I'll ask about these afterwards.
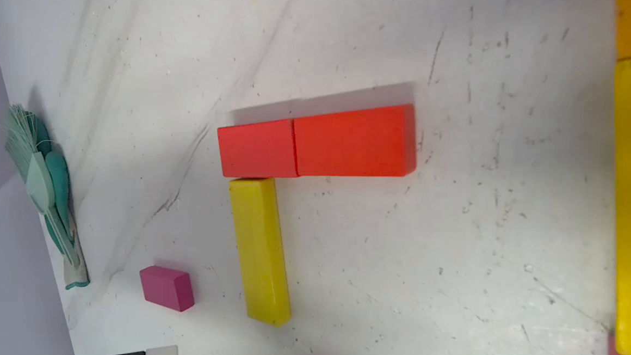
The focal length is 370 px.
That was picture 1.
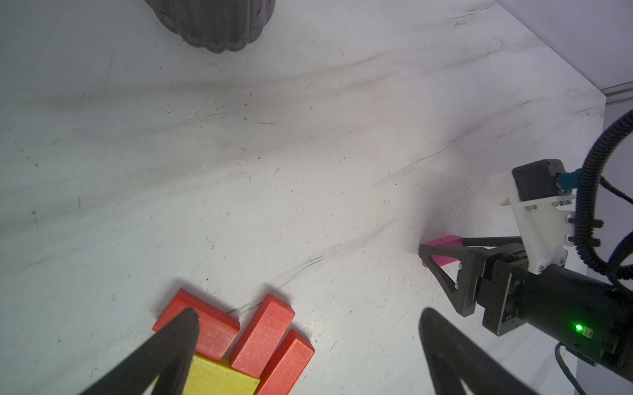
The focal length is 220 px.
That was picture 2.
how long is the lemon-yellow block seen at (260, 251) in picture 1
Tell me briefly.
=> Best guess, 3.5 in.
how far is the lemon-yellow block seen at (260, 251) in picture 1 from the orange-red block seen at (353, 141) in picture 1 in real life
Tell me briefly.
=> Approximately 3.6 in.
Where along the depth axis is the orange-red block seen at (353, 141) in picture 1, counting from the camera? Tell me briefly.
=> Roughly 6.8 in.
